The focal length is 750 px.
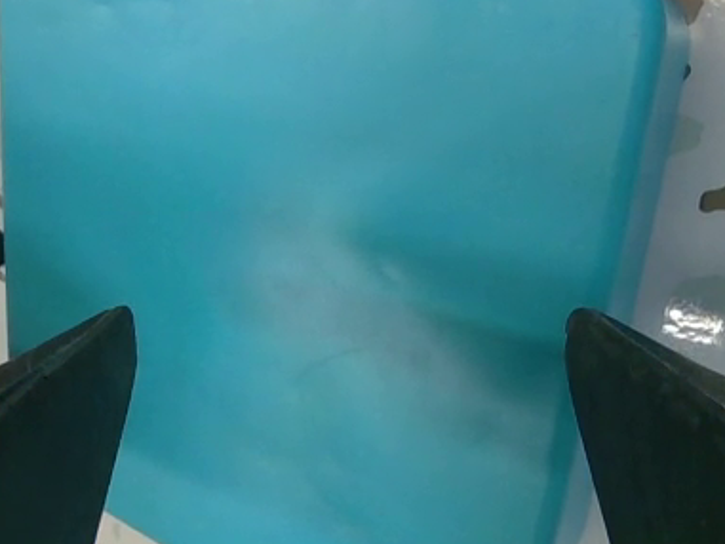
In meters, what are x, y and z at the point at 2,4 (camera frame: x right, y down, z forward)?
(-0.104, -0.077, 0.210)

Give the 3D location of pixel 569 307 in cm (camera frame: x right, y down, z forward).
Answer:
(4.2, 0.7, 15.2)

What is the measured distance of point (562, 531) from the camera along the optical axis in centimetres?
17.5

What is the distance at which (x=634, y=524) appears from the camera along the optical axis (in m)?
0.12

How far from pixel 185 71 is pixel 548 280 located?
0.10 metres

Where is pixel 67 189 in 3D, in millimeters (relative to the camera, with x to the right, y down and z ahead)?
(-86, -24, 215)

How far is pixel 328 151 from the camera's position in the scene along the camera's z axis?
17.1cm

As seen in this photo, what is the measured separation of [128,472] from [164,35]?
0.425 feet

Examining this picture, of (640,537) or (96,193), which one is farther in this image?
(96,193)

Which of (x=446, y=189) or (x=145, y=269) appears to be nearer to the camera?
(x=446, y=189)

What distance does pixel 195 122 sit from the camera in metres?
0.19

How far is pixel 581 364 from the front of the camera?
14.1 cm

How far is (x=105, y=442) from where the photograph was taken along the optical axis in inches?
5.22

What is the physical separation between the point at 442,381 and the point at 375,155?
0.173 ft

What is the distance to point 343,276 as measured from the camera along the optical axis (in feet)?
0.58

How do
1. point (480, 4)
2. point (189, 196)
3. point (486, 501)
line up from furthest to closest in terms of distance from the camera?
point (189, 196) > point (486, 501) > point (480, 4)

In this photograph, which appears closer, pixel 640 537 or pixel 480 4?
pixel 640 537

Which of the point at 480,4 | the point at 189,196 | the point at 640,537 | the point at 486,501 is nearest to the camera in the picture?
the point at 640,537

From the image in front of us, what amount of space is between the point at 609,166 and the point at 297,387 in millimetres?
93

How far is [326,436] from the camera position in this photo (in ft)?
0.62

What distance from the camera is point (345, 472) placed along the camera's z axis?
0.615 ft

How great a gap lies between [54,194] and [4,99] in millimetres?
33
